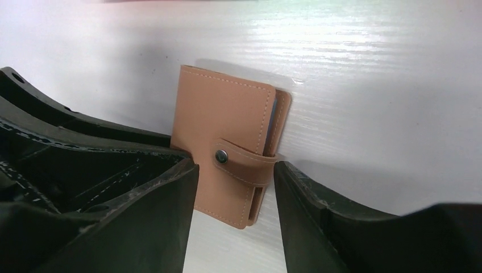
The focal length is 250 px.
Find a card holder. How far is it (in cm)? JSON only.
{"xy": [231, 109], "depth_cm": 16.0}
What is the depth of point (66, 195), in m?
0.140
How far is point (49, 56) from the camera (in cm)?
26.8
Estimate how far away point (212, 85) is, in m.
0.162
